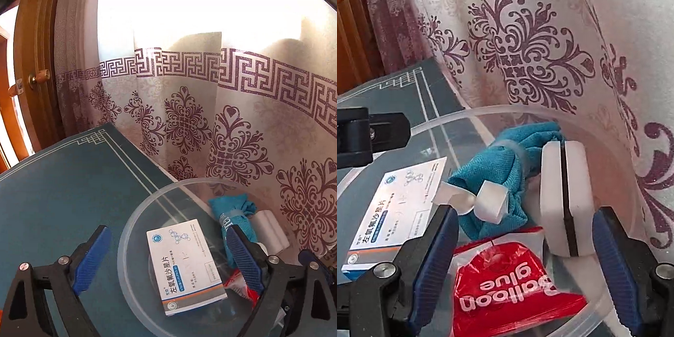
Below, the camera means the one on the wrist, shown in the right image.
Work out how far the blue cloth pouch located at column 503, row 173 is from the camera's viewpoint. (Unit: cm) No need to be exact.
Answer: 18
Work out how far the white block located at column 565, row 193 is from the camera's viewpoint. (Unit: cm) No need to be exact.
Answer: 16
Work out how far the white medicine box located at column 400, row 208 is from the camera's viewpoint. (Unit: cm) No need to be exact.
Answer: 20
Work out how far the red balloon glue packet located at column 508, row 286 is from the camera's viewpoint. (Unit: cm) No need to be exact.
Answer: 14
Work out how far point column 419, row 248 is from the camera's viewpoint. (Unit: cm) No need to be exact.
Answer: 9
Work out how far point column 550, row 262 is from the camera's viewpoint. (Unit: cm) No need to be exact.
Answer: 17
